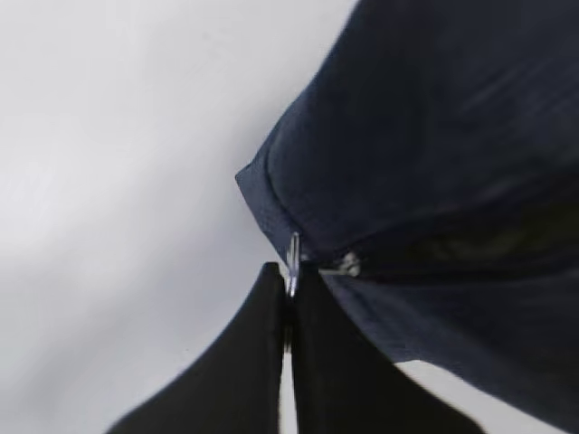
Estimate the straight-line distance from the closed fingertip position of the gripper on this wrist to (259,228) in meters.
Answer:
0.137

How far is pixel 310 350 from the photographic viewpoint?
7.8 cm

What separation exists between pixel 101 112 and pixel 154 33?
6.0cm

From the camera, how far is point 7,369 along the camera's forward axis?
0.227 metres

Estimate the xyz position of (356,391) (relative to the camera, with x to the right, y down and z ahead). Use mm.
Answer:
(9, 28, 65)

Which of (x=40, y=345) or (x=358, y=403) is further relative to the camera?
(x=40, y=345)

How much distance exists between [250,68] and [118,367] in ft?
0.620

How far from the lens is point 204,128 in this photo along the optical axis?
0.880 feet

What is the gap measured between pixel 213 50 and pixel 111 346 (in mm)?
183

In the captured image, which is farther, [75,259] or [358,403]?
[75,259]

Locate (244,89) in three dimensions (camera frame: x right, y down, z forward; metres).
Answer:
(-0.029, -0.070, 0.278)

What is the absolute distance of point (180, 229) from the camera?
253 millimetres

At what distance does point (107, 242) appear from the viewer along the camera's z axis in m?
0.246

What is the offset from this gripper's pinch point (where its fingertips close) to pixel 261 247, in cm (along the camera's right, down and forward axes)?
(-1.6, 0.1, 13.3)

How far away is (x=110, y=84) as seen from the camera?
0.268 m

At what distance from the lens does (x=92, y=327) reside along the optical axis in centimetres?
23.6

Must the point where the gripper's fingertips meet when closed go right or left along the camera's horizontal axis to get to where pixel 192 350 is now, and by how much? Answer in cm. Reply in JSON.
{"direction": "left", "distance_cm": 5.2}

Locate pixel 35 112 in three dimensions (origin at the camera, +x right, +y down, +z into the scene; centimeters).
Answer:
(-14.8, -5.1, 25.8)

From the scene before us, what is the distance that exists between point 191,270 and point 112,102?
111mm

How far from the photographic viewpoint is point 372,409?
0.060m

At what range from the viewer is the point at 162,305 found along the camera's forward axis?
9.55 inches

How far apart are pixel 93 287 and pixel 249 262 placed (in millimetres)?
84

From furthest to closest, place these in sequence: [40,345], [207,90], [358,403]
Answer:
[207,90]
[40,345]
[358,403]

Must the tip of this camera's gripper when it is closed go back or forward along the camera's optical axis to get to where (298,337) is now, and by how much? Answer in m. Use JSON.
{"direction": "back", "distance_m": 0.028}

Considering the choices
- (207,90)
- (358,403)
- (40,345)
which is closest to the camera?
(358,403)

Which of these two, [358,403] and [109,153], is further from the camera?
[109,153]

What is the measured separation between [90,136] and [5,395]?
0.142 meters
